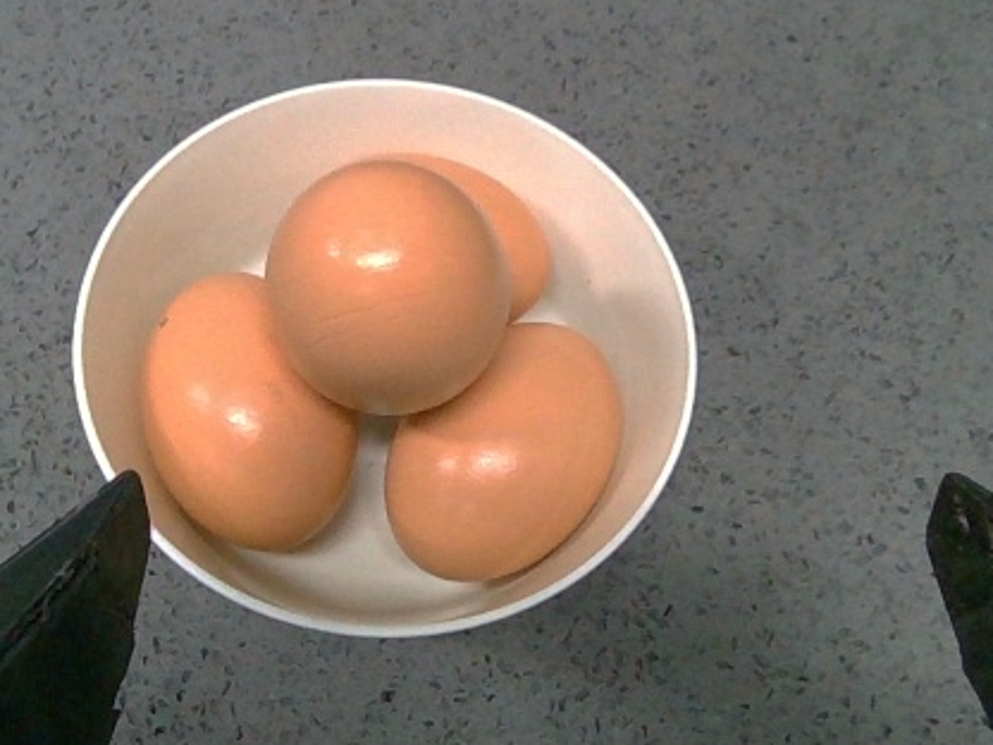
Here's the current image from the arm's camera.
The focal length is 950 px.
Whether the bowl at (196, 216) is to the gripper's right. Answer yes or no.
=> no
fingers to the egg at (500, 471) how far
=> Something like 78 millimeters.
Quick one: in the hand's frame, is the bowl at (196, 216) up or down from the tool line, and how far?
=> It's 21 millimeters down in the gripper's frame.
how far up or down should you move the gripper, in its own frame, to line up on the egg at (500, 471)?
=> Move 49 millimeters down.
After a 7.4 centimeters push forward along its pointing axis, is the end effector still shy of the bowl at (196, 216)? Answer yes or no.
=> yes
